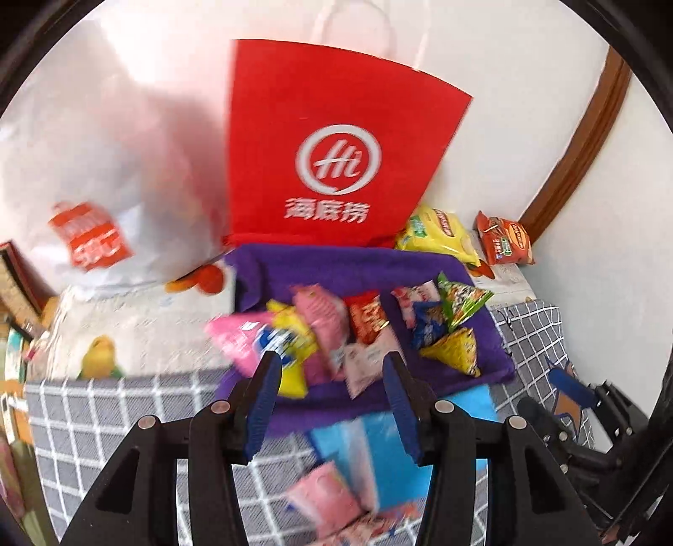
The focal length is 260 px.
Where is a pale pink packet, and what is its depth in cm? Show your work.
Location: (367, 366)
Opposite edges: (361, 342), (379, 379)
Size in pixels = √((379 - 361)² + (379 - 342)²) = 41 px
Physical size ≈ 4.3 cm
Distance from the camera = focal length · physical size / size in pixels = 260 · 4.3 / 41 = 27.3 cm
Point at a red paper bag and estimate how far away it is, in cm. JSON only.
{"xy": [337, 156], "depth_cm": 23.3}
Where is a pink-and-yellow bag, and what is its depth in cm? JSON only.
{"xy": [269, 342], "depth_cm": 19.9}
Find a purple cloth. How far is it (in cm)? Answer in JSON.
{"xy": [348, 269], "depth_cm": 34.7}
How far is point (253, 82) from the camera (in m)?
0.152
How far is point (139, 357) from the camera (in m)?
0.220
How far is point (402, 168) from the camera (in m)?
0.253
